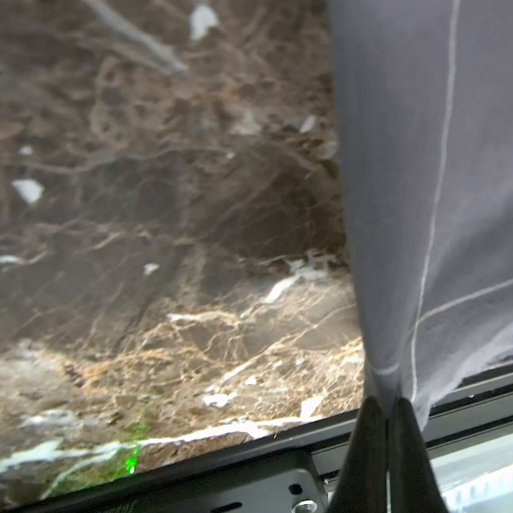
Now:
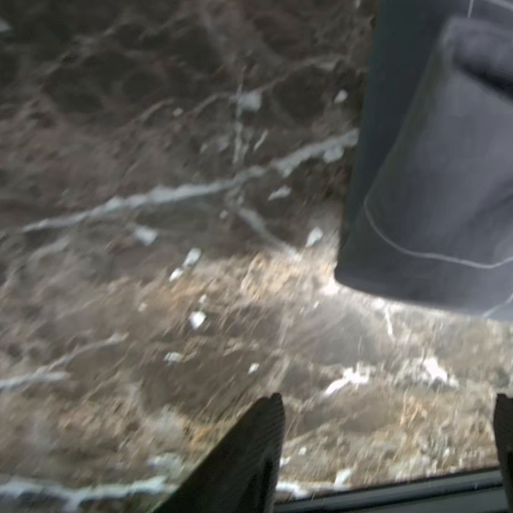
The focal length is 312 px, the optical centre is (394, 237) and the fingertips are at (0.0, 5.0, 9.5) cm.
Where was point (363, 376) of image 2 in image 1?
[318, 272]
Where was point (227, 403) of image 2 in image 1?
[122, 327]
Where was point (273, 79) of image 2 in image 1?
out of view
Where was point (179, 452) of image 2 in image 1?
[68, 406]
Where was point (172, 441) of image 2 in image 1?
[51, 392]
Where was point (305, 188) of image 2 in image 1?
out of view
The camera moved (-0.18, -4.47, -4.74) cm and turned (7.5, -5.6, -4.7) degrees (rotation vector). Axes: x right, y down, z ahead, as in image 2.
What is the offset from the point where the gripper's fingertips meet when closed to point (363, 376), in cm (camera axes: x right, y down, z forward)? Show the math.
Match in image 1: (318, 272)
Lens distortion: small, but non-square pixels can throw off triangulation
Estimated depth ≈ 16.9 cm
Right of the camera ≈ -1.7 cm
Down from the camera ≈ 7.1 cm
From the fingertips = (right, down, depth) − fingertips = (-1.7, 7.1, 16.9) − (0.0, 5.0, 9.5) = (-1.7, 2.1, 7.4) cm
If I closed now, would that point be between the fingertips? no
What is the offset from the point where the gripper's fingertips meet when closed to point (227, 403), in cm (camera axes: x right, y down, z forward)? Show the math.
Match in image 1: (122, 327)
Lens distortion: small
Corrected for the turn = (122, 327) rotated by (-7.5, 5.6, 4.7) degrees = (154, 343)
Shift in x = 154 − 227 = -73 px
Pixels from centre = 154 − 394 = -240 px
Depth = (focal length × move right − pixels from centre × move ahead) / shift = (312 × (-0.18) − (-240) × (-4.74)) / (-73) = (-56.16 − 1137.6) / (-73) = -1193.76 / (-73) = 16.4 cm
Right of the camera ≈ -8.8 cm
Down from the camera ≈ 8.2 cm
From the fingertips = (right, down, depth) − fingertips = (-8.8, 8.2, 16.4) − (0.0, 5.0, 9.5) = (-8.8, 3.2, 6.9) cm
If I closed now, would that point be between the fingertips? no
